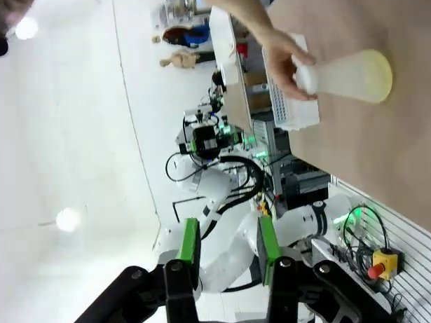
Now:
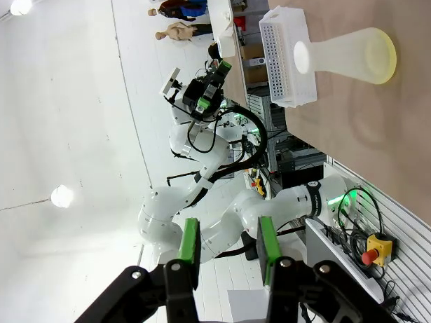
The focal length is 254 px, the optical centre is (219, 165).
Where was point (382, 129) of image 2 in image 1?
[382, 145]
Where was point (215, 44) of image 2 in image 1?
[219, 71]
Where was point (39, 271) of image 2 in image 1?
[43, 294]
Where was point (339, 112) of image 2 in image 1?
[341, 132]
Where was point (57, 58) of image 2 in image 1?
[63, 83]
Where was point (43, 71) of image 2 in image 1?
[49, 96]
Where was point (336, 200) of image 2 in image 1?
[341, 219]
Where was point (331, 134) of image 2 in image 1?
[334, 154]
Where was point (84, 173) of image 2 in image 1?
[89, 198]
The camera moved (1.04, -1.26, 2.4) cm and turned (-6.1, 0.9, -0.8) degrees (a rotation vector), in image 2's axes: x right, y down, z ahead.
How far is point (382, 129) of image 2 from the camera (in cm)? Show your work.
In image 1: (382, 145)
Lens distortion: too large to triangulate
Depth ≈ 41.2 cm
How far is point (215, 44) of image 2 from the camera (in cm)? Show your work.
In image 1: (219, 71)
Lens distortion: too large to triangulate
Depth ≈ 218.2 cm
